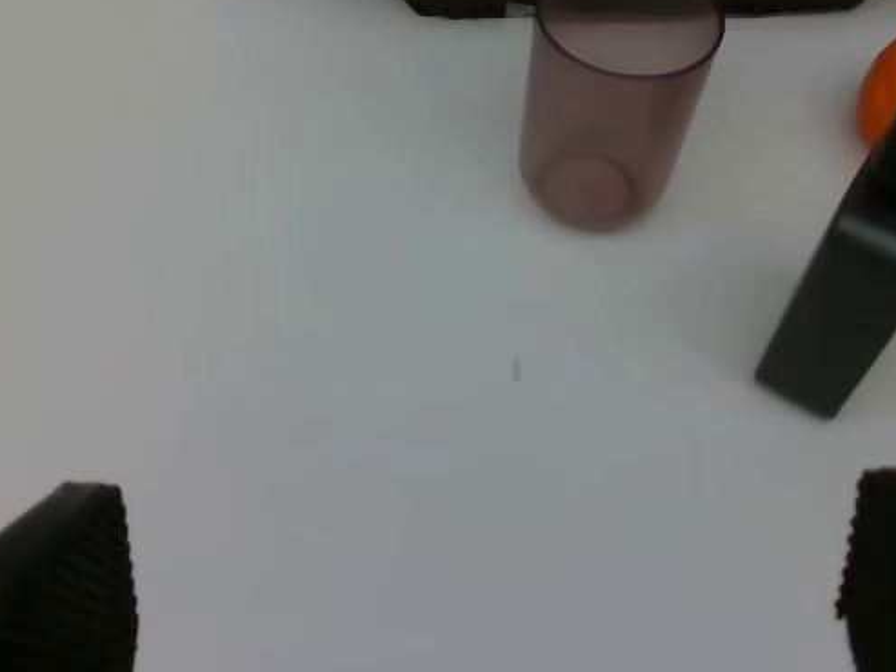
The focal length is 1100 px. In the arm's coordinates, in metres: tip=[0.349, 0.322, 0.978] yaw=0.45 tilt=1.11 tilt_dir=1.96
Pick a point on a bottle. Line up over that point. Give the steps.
Bottle: at (886, 264)
Going straight down, the gripper lands: below the picture
Gap right in the picture ≈ 0.147 m
Gap up in the picture ≈ 0.157 m
Picture right, in the arm's axes = (cos(yaw), sin(yaw)) = (cos(0.45), sin(0.45)) = (0.900, 0.435)
Picture up, in the arm's axes = (-sin(yaw), cos(yaw)) = (-0.435, 0.900)
Move = gap right · picture right + gap up · picture up = 0.147 · (0.900, 0.435) + 0.157 · (-0.435, 0.900) = (0.064, 0.205) m
Target = tip + move = (0.349, 0.322) + (0.064, 0.205) = (0.413, 0.527) m
Distance to move = √(0.064² + 0.205²) = 0.215 m
Lined up before the move (within 0.02 m)? 0.215 ≥ 0.02, so no
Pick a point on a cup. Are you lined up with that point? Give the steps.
Cup: at (617, 93)
Going straight down, the gripper lands: below the picture
Gap right in the picture ≈ 0.072 m
Gap up in the picture ≈ 0.233 m
Picture right, in the arm's axes = (cos(yaw), sin(yaw)) = (cos(0.45), sin(0.45)) = (0.900, 0.435)
Picture up, in the arm's axes = (-sin(yaw), cos(yaw)) = (-0.435, 0.900)
Move = gap right · picture right + gap up · picture up = 0.072 · (0.900, 0.435) + 0.233 · (-0.435, 0.900) = (-0.037, 0.241) m
Target = tip + move = (0.349, 0.322) + (-0.037, 0.241) = (0.312, 0.563) m
Distance to move = √((-0.037)² + 0.241²) = 0.244 m
Lined up (within 0.02 m)? 0.244 ≥ 0.02, so no
